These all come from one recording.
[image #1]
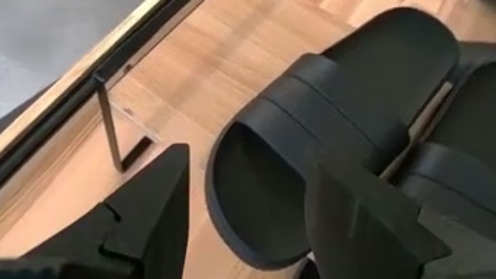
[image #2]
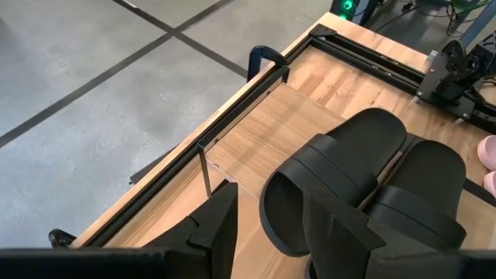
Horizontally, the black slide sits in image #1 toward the right.
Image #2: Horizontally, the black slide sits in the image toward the right.
